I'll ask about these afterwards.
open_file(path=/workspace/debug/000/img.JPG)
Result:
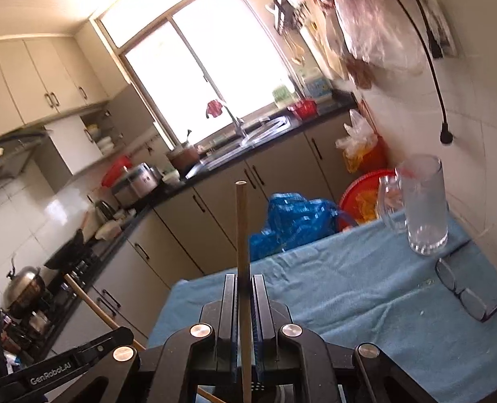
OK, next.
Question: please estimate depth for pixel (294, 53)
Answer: About 1.45m

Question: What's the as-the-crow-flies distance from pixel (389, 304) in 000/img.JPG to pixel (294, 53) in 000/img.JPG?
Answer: About 1.64m

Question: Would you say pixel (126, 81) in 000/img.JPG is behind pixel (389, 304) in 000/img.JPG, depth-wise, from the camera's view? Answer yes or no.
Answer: Yes

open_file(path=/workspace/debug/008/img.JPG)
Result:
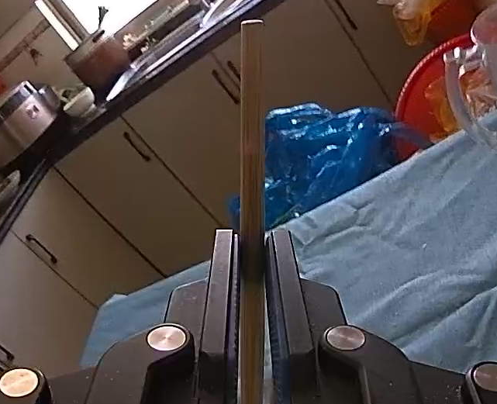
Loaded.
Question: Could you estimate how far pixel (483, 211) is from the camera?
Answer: About 0.40m

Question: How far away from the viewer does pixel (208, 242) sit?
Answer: About 1.80m

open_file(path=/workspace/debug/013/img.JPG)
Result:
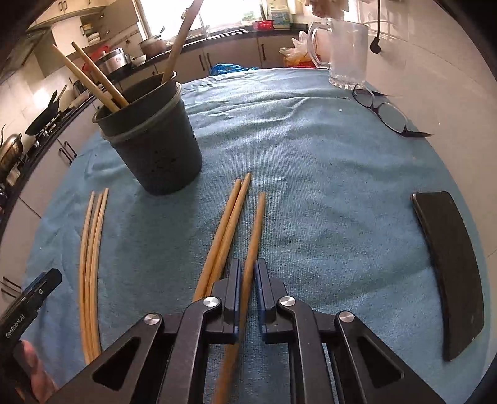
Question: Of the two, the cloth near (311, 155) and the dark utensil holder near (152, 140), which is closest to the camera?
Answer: The dark utensil holder

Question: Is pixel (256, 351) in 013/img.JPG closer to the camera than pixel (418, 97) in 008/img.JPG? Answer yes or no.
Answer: Yes

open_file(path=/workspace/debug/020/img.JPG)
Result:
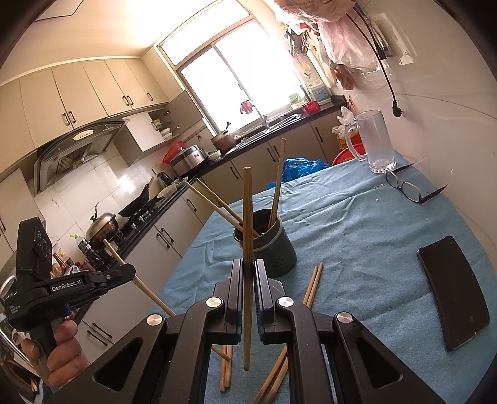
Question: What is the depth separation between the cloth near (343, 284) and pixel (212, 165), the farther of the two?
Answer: About 1.44m

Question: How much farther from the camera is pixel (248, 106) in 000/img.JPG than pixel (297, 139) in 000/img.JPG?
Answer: About 0.54m

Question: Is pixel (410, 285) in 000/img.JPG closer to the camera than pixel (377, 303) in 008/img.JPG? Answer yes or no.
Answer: Yes

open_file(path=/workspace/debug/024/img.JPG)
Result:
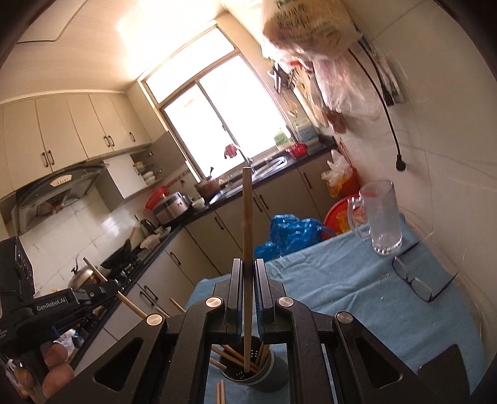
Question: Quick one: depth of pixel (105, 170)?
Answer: About 1.34m

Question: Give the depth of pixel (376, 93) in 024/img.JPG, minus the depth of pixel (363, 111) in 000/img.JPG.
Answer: -0.74m

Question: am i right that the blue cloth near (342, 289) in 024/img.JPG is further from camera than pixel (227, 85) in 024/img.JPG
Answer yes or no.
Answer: No

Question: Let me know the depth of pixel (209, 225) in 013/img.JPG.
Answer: About 0.15m

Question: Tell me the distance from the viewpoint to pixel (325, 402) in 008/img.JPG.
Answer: About 0.07m

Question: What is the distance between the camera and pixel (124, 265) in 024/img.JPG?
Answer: About 1.17m

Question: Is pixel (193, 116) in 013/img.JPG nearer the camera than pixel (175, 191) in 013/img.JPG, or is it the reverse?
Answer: Pixel (175, 191) in 013/img.JPG

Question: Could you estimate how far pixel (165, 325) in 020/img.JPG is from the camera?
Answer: About 0.06m

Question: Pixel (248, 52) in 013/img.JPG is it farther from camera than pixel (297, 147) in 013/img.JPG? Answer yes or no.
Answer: Yes

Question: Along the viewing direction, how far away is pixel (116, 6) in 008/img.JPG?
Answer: About 1.89m

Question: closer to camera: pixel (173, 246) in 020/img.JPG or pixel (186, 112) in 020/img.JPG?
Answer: Pixel (173, 246) in 020/img.JPG

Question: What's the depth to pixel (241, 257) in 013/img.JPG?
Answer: About 0.13m

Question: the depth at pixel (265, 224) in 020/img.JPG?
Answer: About 0.34m

